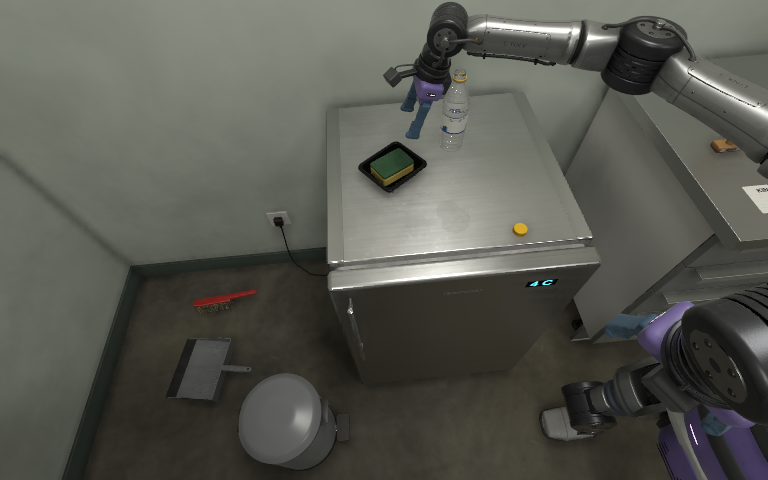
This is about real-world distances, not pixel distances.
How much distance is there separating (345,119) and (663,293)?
40.59 inches

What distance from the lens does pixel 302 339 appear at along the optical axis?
1652mm

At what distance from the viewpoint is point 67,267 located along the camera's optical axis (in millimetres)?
1429

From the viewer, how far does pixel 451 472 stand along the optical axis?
135.9cm

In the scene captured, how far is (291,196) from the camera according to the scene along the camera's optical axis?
149.4 cm

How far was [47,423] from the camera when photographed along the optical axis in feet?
4.216

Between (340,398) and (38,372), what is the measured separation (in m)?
1.018

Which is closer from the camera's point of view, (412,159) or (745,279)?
(412,159)

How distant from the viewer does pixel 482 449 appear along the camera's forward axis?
4.576 feet

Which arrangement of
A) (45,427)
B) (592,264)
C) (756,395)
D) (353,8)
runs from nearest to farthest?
(756,395) → (592,264) → (353,8) → (45,427)

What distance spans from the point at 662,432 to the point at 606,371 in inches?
27.44

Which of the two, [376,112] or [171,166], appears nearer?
[376,112]

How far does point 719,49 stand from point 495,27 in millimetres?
961

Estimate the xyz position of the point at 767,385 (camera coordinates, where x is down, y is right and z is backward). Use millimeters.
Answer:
(71, 187, -188)

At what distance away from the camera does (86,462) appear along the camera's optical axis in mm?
1415

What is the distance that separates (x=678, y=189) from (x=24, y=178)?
197.1cm

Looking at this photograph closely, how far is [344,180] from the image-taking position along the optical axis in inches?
38.59

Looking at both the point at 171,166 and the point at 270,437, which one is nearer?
the point at 270,437

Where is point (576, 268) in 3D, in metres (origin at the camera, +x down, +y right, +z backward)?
(0.062, 0.416, -0.831)

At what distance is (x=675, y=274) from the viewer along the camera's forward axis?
39.40 inches

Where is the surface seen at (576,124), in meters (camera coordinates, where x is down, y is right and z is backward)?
(-0.397, 0.662, -1.321)

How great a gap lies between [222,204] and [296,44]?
2.411 ft

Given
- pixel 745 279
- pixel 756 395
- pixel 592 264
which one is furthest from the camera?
pixel 745 279
